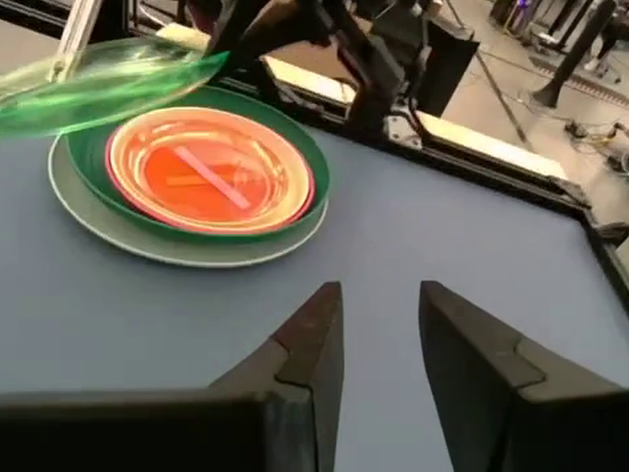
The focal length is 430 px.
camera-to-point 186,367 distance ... 30.2 centimetres.
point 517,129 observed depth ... 308.8 centimetres.
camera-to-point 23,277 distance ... 31.7 centimetres.
